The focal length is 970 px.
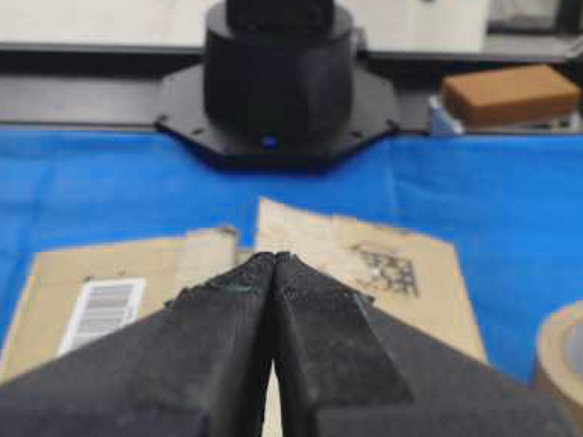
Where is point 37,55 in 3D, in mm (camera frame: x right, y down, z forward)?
(-229, -147, 868)

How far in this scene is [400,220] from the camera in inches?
26.10

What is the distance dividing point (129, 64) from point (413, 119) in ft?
0.863

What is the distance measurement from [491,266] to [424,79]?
29.7 centimetres

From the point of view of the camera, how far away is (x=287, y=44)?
0.708m

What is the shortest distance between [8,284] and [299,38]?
28.4 cm

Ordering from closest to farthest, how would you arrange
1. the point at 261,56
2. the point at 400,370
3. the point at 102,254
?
the point at 400,370, the point at 102,254, the point at 261,56

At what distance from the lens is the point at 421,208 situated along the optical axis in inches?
26.75

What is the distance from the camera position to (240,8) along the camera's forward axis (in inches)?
28.36

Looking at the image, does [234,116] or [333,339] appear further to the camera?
[234,116]

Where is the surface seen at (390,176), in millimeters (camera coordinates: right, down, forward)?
(73, -31, 714)

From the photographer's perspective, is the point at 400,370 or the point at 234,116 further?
the point at 234,116

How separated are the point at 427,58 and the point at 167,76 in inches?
9.23

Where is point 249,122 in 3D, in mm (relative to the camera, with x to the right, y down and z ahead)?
(-32, -73, 734)

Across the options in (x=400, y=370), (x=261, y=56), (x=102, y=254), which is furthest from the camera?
(x=261, y=56)

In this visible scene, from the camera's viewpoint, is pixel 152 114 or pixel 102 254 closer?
pixel 102 254

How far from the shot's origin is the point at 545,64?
34.76 inches

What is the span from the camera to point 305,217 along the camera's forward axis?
1.527 feet

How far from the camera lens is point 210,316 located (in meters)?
0.108

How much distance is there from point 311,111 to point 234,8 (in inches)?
3.76

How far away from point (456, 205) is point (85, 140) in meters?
0.281

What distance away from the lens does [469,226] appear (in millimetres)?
660

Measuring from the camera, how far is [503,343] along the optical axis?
553 mm
